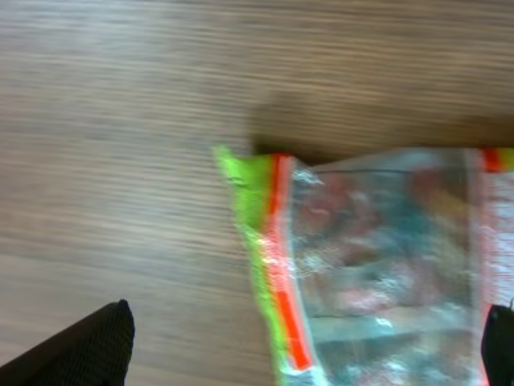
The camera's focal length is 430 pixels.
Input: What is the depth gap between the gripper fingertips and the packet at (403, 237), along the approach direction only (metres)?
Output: 0.046 m
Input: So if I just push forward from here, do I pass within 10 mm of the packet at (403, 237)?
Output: no
